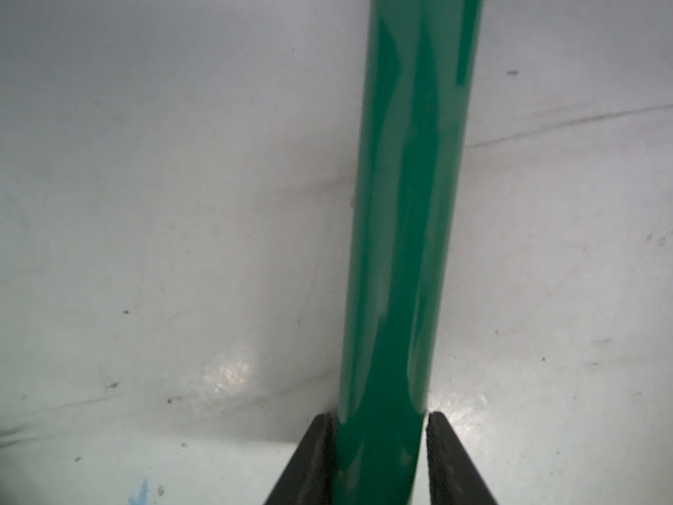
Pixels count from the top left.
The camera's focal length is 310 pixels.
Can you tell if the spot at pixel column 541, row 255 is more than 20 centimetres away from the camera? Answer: No.
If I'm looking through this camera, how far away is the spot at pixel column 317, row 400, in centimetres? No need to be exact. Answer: About 9 centimetres.
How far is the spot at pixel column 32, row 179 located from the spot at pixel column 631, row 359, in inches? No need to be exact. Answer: About 7 inches.
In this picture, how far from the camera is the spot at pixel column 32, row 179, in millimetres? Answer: About 78 millimetres.
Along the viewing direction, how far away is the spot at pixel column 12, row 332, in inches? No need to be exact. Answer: About 3 inches.
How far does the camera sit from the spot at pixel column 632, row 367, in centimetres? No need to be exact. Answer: About 10 centimetres.
